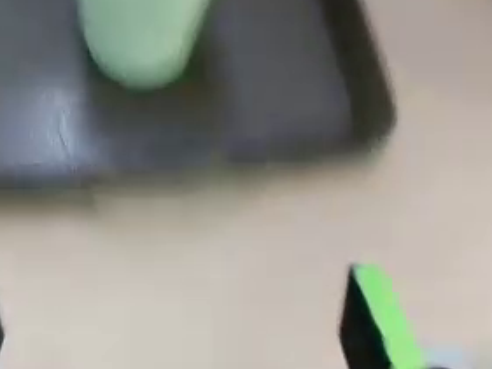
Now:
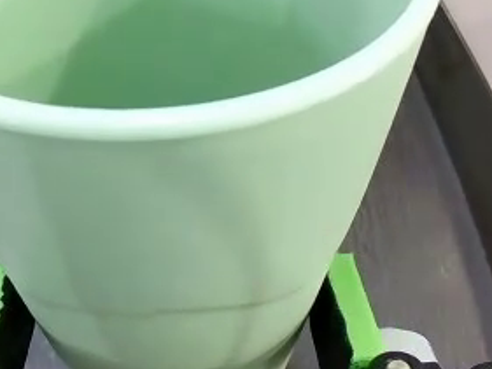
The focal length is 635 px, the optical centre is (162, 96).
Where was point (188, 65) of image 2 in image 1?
out of view
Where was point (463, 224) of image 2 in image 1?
out of view
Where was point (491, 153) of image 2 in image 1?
out of view
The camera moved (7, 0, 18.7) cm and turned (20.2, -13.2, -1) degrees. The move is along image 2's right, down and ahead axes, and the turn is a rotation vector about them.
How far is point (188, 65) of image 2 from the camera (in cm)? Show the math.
Same point in image 1: out of view, so can't triangulate
Depth by eye ≈ 13.4 cm
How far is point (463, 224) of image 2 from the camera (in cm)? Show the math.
Same point in image 1: out of view, so can't triangulate
Depth by eye ≈ 23.4 cm
